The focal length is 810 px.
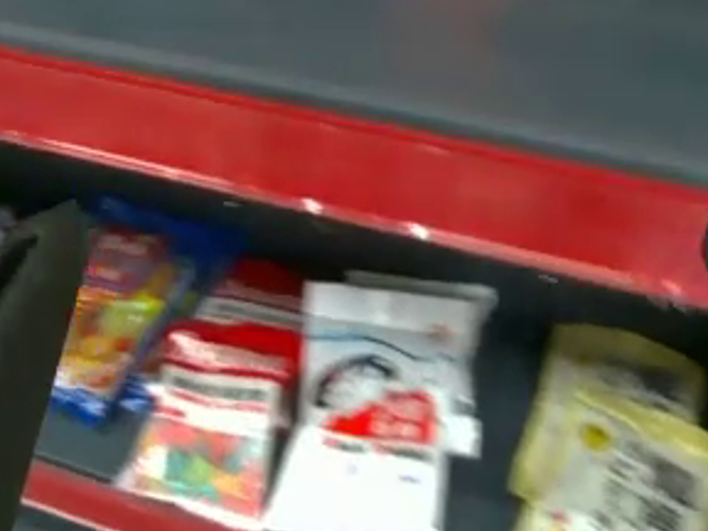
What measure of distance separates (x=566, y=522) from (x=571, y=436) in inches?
3.10

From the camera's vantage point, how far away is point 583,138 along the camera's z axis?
0.955 feet

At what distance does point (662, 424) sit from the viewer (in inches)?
26.67

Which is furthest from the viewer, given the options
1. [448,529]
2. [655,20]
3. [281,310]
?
[281,310]

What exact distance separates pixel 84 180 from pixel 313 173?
1.983ft

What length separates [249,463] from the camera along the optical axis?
644mm

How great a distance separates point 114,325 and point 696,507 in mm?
499

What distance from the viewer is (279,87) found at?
0.309m

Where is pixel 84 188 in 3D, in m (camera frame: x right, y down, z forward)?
(-0.281, -0.081, 0.847)

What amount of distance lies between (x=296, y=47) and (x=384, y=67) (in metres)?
0.039

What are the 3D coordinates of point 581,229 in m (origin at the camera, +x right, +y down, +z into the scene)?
(0.080, -0.012, 0.286)

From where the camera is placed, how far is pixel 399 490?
2.073 ft

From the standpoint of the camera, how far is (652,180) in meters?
0.281

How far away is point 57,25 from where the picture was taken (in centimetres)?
34.5

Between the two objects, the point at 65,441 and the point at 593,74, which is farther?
the point at 65,441

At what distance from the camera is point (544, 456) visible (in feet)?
2.167

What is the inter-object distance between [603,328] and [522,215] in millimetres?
499

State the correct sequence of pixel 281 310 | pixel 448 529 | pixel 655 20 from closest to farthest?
pixel 655 20 → pixel 448 529 → pixel 281 310

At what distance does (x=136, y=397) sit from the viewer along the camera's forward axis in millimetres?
693

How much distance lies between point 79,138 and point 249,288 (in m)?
0.453

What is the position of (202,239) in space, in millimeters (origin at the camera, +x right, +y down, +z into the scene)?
(-147, -25, 797)

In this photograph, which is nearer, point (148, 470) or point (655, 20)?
point (655, 20)

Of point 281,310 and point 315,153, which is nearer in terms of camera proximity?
point 315,153
